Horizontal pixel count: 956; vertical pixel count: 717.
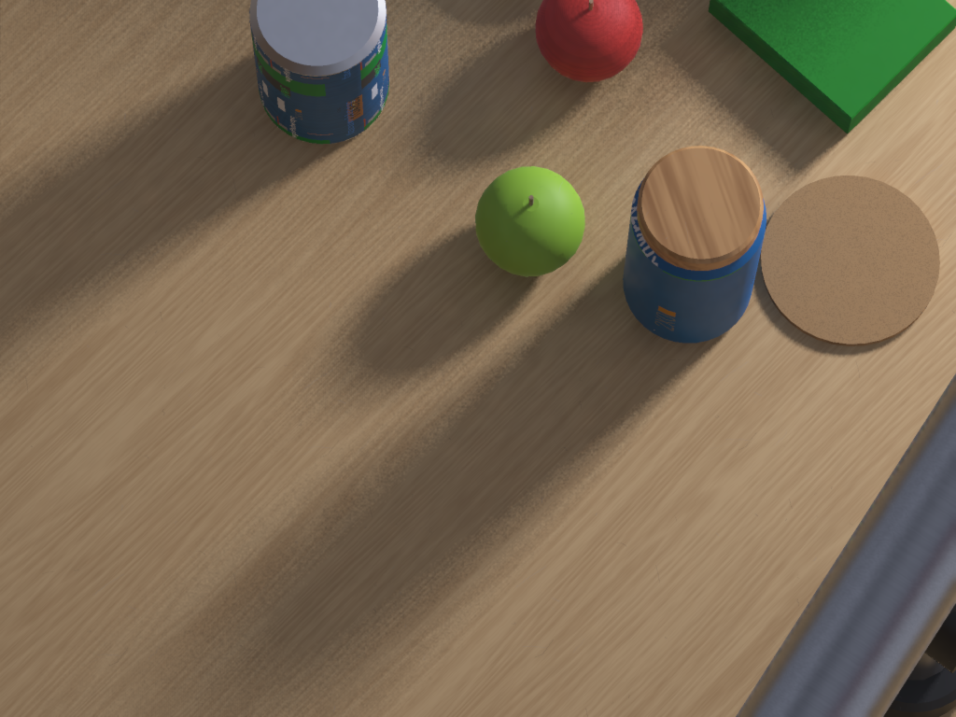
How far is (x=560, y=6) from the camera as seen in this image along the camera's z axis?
217.2cm

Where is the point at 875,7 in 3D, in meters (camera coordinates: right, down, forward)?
(0.224, -0.198, 2.203)

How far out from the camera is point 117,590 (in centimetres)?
212.0

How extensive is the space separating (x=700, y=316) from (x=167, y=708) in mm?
357

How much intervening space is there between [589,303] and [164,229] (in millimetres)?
242

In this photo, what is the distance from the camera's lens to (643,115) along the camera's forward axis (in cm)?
220.8

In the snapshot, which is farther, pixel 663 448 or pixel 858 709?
pixel 663 448

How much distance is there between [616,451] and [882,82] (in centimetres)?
25.9

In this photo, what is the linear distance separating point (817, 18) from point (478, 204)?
22.4cm

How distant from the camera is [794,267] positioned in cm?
217.5

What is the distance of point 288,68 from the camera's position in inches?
82.71

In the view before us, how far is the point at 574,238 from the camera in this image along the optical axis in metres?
2.142

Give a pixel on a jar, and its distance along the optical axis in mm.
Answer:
(694, 244), 2044 mm

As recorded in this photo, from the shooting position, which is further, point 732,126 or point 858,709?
point 732,126

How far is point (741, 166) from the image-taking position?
2.058 metres

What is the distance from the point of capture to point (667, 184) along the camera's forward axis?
2055mm

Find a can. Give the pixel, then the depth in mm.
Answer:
[321, 65], 2098 mm

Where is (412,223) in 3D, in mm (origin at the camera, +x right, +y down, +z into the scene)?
(-37, -76, 2187)
